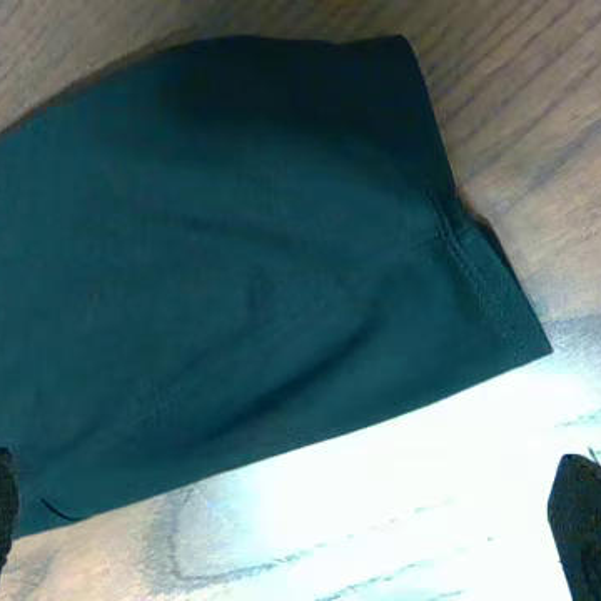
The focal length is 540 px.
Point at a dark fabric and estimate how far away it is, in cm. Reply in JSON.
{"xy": [192, 282], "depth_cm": 18.6}
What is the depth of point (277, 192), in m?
0.17
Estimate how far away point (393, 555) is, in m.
0.20
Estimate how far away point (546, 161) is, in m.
0.16
